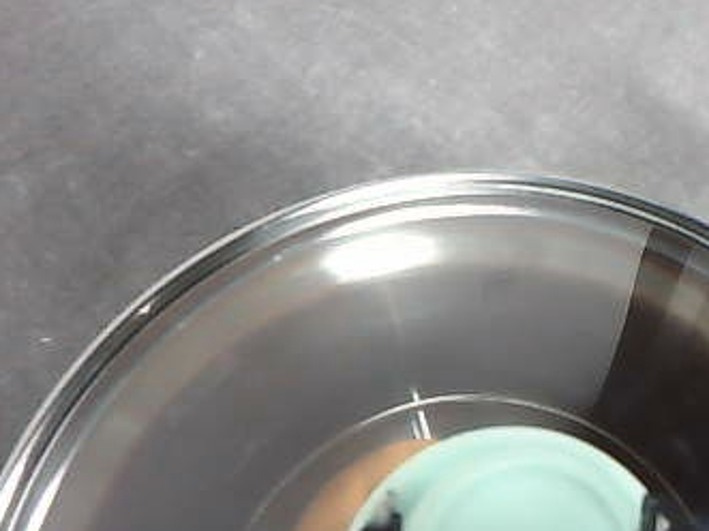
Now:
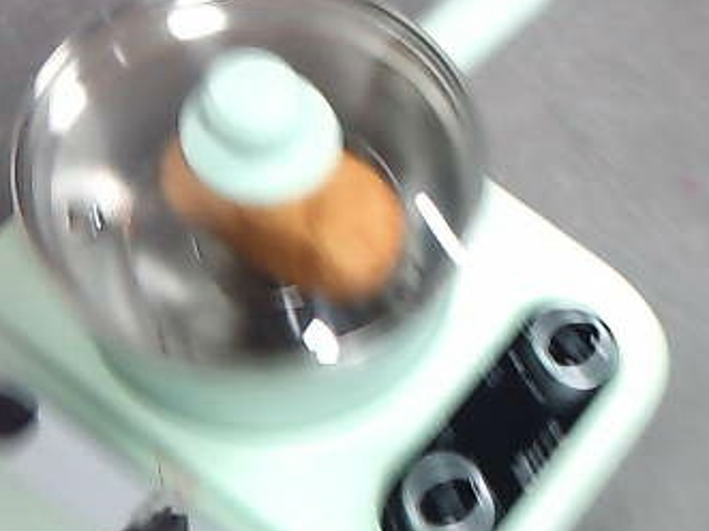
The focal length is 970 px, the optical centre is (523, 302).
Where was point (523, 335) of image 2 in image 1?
out of view
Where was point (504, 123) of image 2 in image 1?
out of view
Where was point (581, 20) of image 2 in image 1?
out of view
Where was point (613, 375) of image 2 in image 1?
out of view
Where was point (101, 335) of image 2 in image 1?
out of view
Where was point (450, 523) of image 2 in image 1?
out of view
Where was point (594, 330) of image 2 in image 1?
out of view
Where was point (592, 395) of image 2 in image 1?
out of view
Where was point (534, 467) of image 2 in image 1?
out of view
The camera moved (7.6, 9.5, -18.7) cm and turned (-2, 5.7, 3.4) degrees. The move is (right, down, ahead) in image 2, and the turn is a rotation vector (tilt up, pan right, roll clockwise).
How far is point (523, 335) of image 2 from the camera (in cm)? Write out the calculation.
Match in image 1: out of view, so can't triangulate
Depth ≈ 42.2 cm
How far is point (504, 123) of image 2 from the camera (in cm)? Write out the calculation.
Match in image 1: out of view, so can't triangulate
Depth ≈ 52.9 cm
